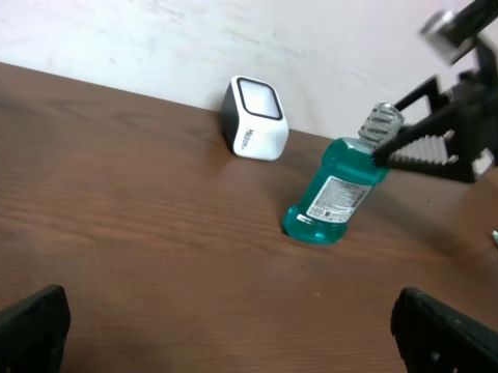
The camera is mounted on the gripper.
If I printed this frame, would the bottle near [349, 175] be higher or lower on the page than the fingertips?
higher

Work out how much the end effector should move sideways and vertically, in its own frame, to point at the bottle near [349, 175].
122 mm to the right; 67 mm down

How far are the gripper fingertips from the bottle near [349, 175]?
279 mm

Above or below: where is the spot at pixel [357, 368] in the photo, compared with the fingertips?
below

